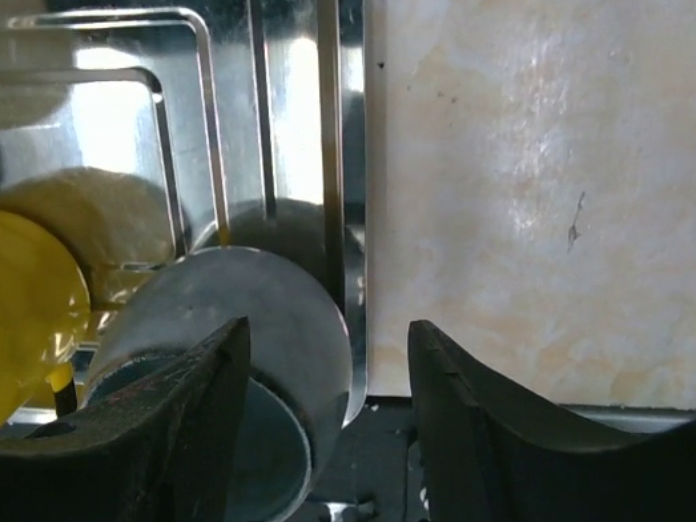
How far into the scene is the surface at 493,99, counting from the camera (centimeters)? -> The camera is 20.2 centimeters from the surface at 493,99.
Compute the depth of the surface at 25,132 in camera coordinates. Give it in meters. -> The surface at 25,132 sits about 0.226 meters away.
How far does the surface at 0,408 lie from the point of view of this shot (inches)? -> I'd say 7.6 inches.
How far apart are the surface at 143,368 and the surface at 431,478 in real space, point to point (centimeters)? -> I'd say 9.6 centimeters.
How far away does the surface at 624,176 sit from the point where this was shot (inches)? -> Maybe 8.1 inches.
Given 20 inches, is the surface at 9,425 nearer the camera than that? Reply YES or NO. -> YES.
